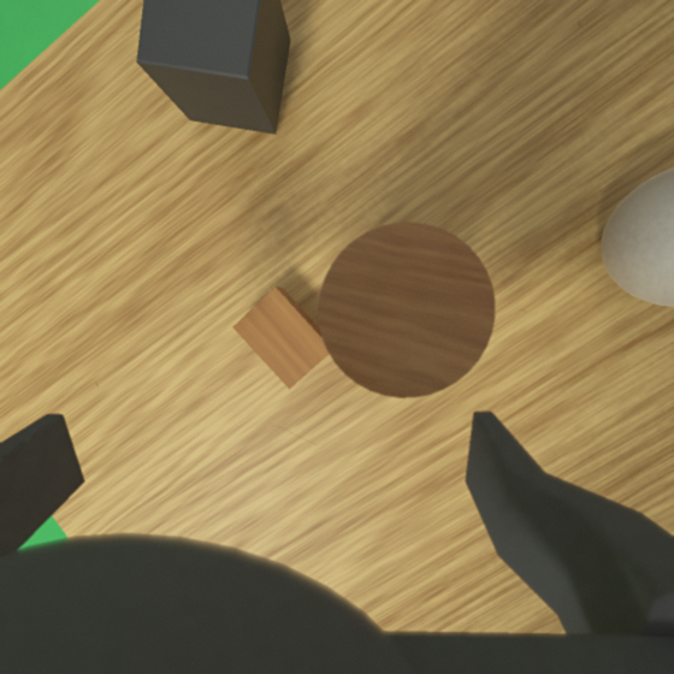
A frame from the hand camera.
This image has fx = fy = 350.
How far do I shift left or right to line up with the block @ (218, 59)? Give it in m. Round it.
0.03 metres to the left
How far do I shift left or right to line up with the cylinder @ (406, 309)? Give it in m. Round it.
0.04 metres to the right
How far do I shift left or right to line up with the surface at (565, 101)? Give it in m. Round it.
0.12 metres to the right
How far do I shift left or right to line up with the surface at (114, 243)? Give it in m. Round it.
0.10 metres to the left
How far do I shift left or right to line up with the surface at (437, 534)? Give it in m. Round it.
0.07 metres to the right
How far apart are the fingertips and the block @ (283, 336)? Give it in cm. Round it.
~8 centimetres
